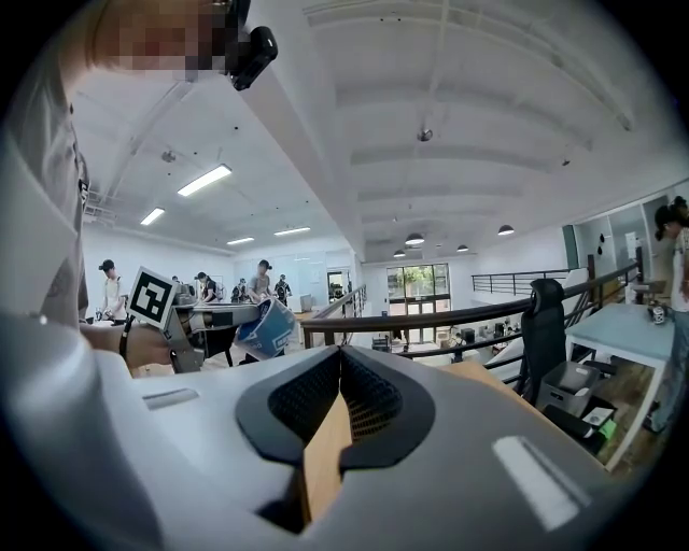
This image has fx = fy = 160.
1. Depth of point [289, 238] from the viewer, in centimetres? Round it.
Approximately 618 centimetres
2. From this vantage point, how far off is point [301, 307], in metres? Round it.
Approximately 2.57 metres
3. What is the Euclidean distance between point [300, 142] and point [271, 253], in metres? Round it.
Approximately 5.93 metres
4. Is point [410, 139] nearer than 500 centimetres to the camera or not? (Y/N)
Y
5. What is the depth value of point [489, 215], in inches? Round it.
Approximately 199 inches
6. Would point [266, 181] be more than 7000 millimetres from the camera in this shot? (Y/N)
N
